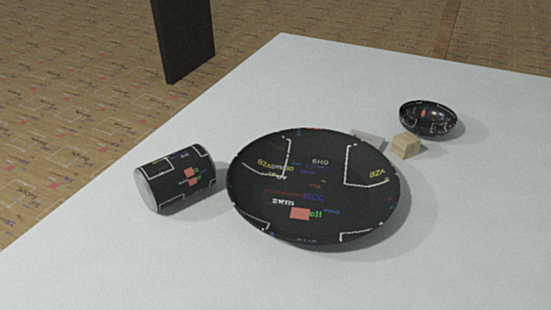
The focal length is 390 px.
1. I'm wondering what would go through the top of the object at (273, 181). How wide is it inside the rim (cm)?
26.5
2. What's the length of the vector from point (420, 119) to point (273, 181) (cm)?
35.1
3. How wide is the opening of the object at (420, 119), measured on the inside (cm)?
10.6
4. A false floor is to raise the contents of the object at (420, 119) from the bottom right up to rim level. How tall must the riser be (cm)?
3.1
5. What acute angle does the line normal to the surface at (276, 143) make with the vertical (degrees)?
42
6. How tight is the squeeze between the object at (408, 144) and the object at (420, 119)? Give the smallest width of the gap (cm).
1.7
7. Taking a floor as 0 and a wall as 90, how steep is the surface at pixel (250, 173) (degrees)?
31
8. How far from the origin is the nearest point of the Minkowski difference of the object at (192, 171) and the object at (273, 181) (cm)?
1.5
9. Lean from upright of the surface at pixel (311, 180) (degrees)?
90
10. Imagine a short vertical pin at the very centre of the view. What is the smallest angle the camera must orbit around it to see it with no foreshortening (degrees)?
38
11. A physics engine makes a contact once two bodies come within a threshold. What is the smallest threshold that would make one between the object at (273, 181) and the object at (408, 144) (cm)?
5.4
